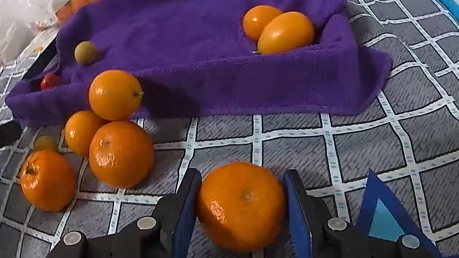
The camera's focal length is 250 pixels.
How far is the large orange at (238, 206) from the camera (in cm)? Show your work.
Actual size ≈ 3.7 cm
Edges: (197, 198), (284, 215)
Size in pixels = √((284 − 197)² + (215 − 198)²) = 89 px
Distance = focal length × actual size ÷ size in pixels = 250 × 3.7 ÷ 89 = 10.4 cm
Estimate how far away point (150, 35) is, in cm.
25.4
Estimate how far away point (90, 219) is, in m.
0.126
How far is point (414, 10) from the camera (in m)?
0.202
